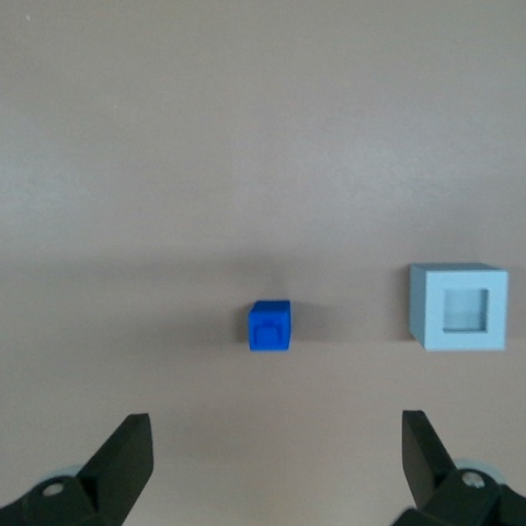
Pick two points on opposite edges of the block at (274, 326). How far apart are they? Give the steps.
Real size ~ 4.8 cm
Endpoints: (249, 326), (290, 326)
Size in pixels = 290 - 249 = 41 px
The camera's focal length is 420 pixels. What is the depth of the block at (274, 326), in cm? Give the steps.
Distance = focal length * real size / size in pixels = 420 * 4.8 / 41 = 49.2 cm
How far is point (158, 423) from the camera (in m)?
0.571
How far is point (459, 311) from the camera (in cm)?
47.9
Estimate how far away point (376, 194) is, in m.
0.533
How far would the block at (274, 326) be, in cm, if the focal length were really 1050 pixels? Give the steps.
Distance = focal length * real size / size in pixels = 1050 * 4.8 / 41 = 122.9 cm
